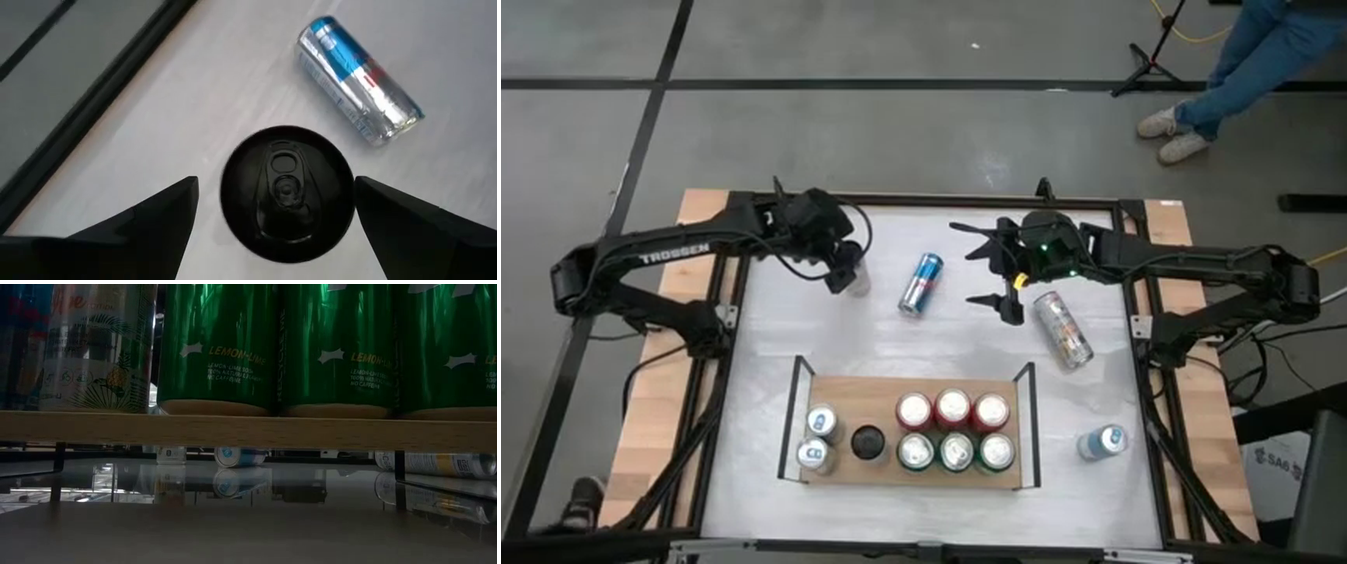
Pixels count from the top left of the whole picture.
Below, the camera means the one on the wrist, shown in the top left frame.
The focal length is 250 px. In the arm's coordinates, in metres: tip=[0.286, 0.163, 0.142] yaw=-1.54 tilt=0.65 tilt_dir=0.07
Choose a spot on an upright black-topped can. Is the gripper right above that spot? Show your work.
Upright black-topped can: pixel (286, 193)
Going straight down, the gripper lands at: (274, 186)
Offset right in the picture ≈ 0.004 m
Offset up in the picture ≈ -0.003 m
Picture right, in the arm's axes = (cos(yaw), sin(yaw)) = (cos(-1.54), sin(-1.54)) = (0.031, -1.000)
Picture up, in the arm's axes = (-sin(yaw), cos(yaw)) = (1.000, 0.031)
Move = offset right × picture right + offset up × picture up = 0.004 × (0.031, -1.000) + (-0.003) × (1.000, 0.031) = (-0.003, -0.004) m
New position = tip + move = (0.286, 0.163) + (-0.003, -0.004) = (0.283, 0.159) m
Distance to move = √((-0.003)² + (-0.004)²) = 0.005 m
Lined up (within 0.02 m)? 0.005 < 0.02, so yes
